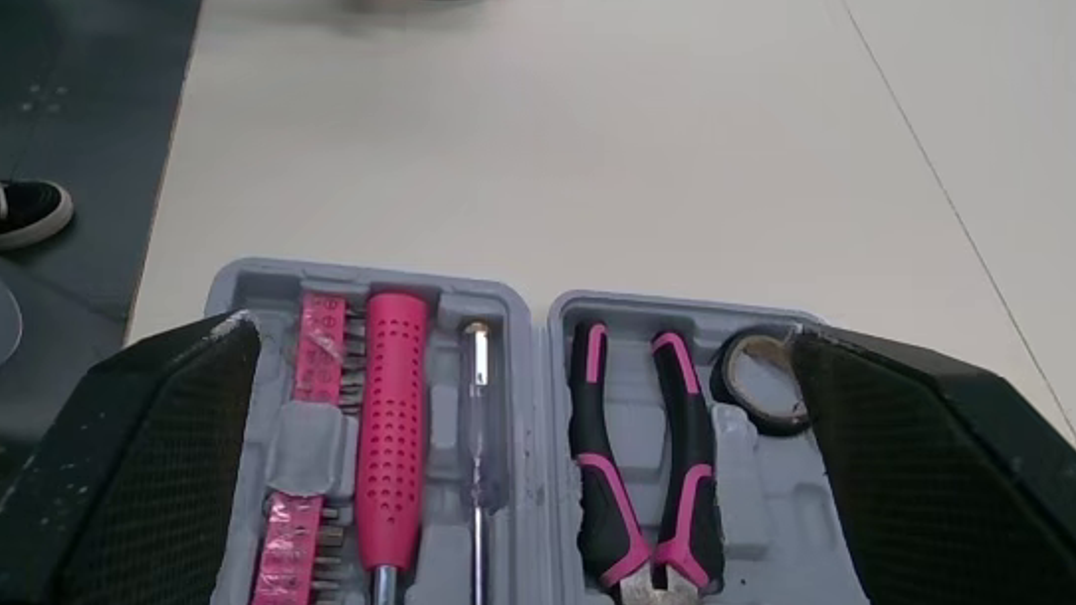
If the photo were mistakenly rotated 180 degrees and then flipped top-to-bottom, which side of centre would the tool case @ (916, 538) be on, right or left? left
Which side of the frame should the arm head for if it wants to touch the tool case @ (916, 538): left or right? right
